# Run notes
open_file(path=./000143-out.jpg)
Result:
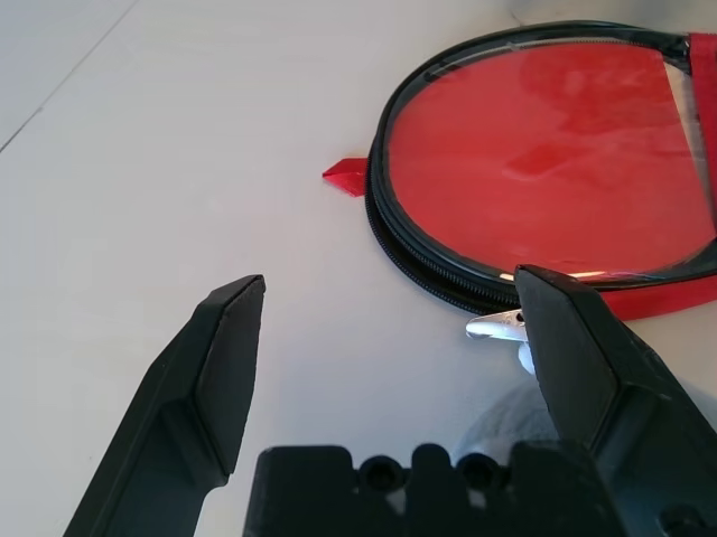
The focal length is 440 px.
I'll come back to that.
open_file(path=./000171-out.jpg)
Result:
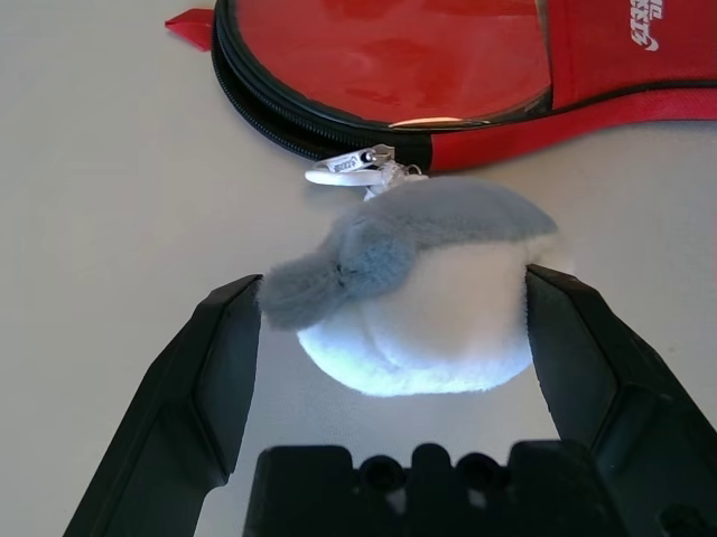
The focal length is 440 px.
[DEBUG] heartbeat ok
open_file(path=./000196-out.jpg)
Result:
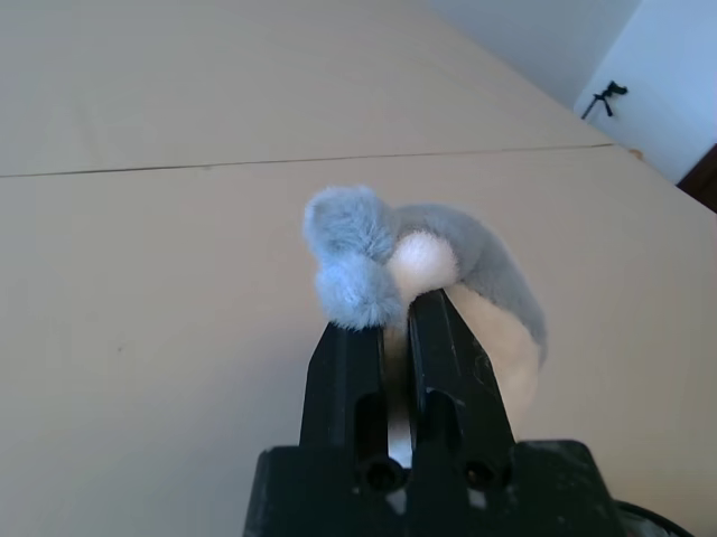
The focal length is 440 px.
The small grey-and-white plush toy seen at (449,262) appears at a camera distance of eleven centimetres.
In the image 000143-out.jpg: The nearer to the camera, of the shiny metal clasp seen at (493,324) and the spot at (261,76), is the shiny metal clasp seen at (493,324).
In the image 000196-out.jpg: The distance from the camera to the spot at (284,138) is thirty-eight centimetres.
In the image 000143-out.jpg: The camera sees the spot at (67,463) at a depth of twenty-one centimetres.
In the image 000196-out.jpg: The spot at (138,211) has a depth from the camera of twenty-six centimetres.
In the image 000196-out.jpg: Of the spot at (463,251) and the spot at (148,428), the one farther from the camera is the spot at (148,428).
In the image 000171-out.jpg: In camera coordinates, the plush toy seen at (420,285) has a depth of eleven centimetres.
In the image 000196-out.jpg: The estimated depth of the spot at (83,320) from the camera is twenty centimetres.
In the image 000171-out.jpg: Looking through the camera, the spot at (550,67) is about twenty centimetres away.
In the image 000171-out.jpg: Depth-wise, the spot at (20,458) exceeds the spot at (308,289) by four centimetres.
